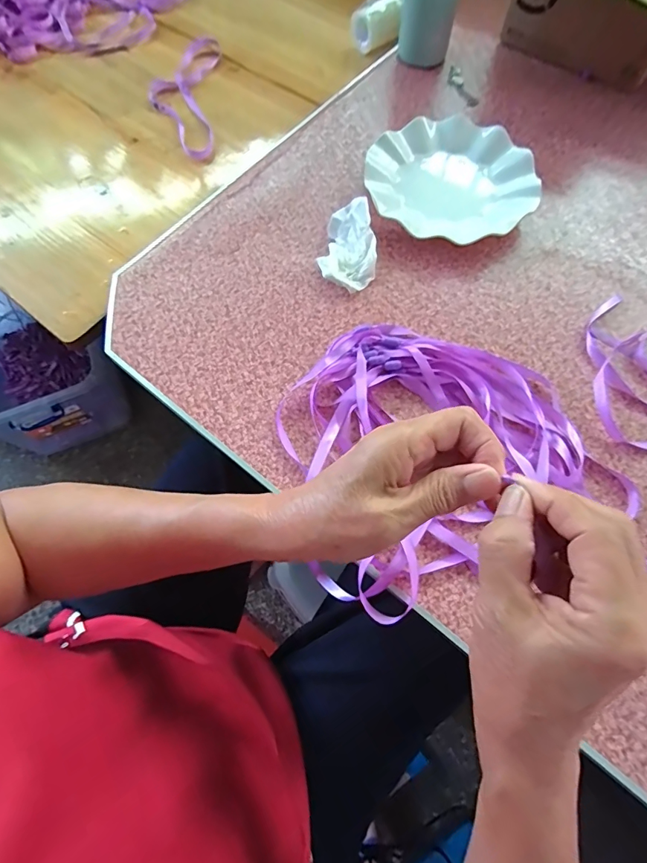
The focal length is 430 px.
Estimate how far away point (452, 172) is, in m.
0.483
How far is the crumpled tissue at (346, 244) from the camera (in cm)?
45.7
